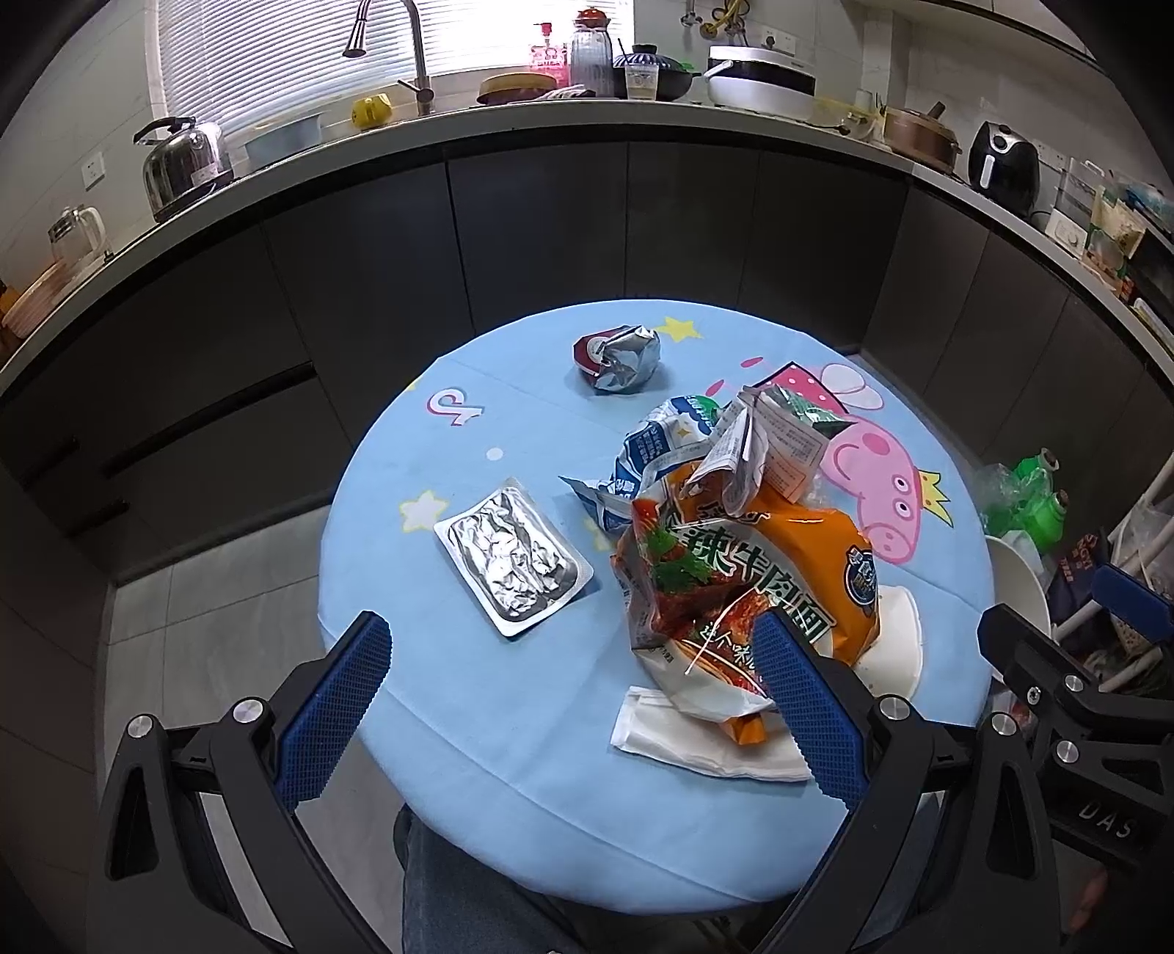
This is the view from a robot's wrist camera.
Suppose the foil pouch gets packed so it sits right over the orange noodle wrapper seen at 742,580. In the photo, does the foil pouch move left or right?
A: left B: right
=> B
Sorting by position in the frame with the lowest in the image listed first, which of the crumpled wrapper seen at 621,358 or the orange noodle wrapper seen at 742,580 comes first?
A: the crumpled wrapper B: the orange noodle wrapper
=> B
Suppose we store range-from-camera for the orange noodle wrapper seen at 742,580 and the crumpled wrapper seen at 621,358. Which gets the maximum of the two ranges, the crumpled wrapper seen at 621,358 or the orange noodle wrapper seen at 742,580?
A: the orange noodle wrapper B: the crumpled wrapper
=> B
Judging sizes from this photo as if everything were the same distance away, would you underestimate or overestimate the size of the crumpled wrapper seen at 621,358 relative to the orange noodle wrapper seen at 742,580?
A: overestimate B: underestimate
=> B
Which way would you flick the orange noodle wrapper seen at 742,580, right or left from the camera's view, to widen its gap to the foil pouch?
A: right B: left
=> A
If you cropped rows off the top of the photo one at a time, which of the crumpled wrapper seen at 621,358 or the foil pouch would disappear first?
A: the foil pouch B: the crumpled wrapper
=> B
